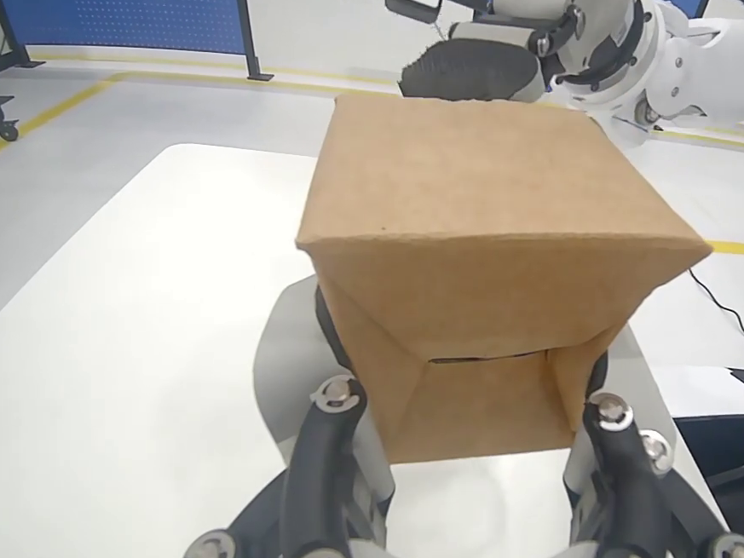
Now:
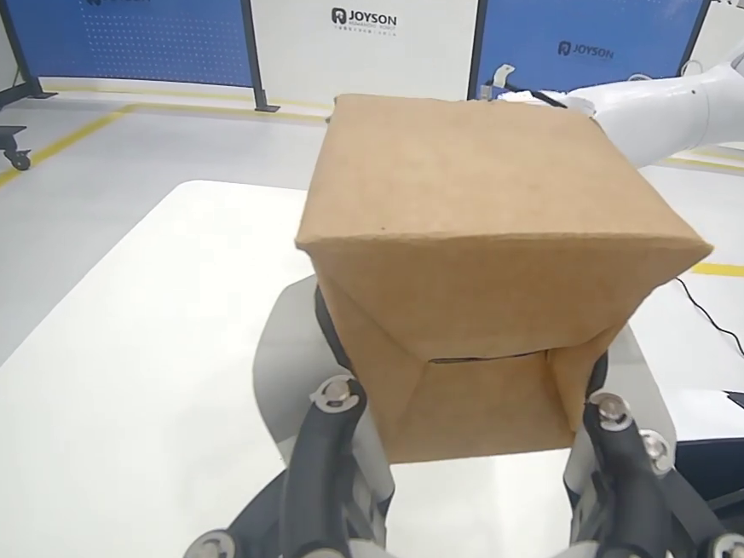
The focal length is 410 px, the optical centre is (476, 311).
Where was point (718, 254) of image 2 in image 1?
[720, 238]
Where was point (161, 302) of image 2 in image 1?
[150, 271]
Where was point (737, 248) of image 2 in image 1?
[740, 225]
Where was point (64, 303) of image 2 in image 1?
[48, 271]
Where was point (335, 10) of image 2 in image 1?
out of view
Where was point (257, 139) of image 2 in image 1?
[251, 108]
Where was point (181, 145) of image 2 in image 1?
[172, 115]
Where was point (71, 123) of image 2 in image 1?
[59, 93]
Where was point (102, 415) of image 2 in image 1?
[89, 387]
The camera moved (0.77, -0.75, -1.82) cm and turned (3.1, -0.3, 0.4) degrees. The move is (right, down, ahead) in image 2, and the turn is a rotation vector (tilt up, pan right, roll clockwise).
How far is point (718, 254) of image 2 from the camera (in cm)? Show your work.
Same point in image 1: (720, 238)
Lens distortion: small
With the camera's turn undone = (720, 238) rotated by (-3.1, 0.3, -0.4) degrees = (720, 259)
Shift in y = 259 - 254 = 5 px, too small to triangulate
Depth ≈ 205.3 cm
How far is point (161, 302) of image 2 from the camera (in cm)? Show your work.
Same point in image 1: (150, 271)
Lens distortion: too large to triangulate
Depth ≈ 41.2 cm
